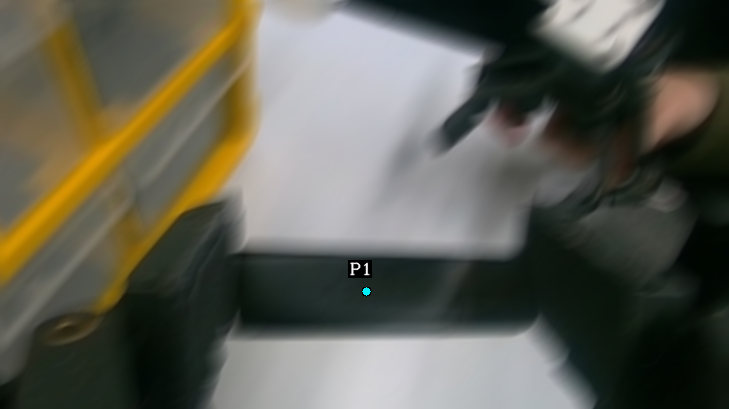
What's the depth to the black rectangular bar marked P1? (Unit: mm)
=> Roughly 83mm
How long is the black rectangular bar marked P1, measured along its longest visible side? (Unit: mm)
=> Roughly 52mm
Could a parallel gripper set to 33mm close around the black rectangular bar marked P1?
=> Yes
